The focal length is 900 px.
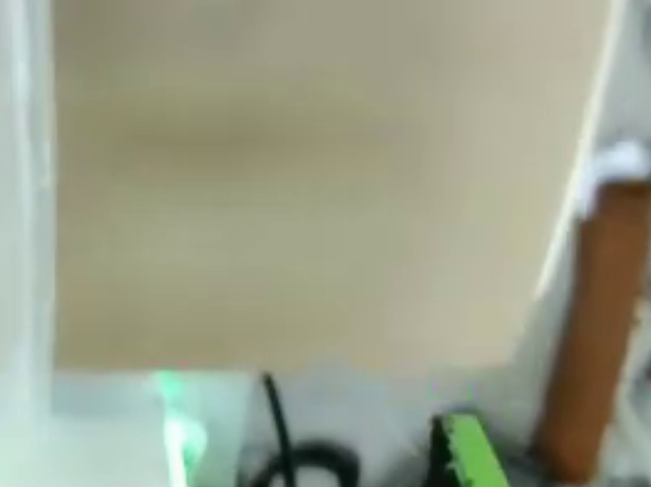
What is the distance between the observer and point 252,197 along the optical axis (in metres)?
0.334

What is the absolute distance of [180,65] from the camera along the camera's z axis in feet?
0.987

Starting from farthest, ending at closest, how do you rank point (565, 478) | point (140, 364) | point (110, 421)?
point (565, 478)
point (110, 421)
point (140, 364)

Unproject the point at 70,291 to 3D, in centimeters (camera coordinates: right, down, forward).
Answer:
(-9.6, 1.9, 33.3)

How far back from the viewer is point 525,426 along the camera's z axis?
1.749m

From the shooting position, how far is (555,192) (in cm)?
37.0

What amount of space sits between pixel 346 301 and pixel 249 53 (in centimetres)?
11.5

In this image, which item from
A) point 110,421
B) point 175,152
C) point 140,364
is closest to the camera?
point 175,152

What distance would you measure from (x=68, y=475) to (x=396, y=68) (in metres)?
0.261

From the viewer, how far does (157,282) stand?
34.2cm

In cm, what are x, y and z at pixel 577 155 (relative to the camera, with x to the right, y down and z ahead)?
(10.6, -3.6, 36.6)

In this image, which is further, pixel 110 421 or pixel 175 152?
pixel 110 421

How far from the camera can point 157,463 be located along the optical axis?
472 mm

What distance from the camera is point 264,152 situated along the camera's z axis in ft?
1.069

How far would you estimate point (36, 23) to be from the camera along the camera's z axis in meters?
0.190

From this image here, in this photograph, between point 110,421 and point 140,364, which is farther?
point 110,421

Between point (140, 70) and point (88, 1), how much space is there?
30mm

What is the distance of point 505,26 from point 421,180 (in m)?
0.068

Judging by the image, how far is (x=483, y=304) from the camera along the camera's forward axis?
0.389 m

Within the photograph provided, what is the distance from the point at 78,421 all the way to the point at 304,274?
0.592ft

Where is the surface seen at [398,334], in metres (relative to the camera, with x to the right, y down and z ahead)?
(0.032, 0.038, 0.386)

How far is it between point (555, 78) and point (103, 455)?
0.954ft

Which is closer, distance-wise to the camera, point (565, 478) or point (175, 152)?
point (175, 152)
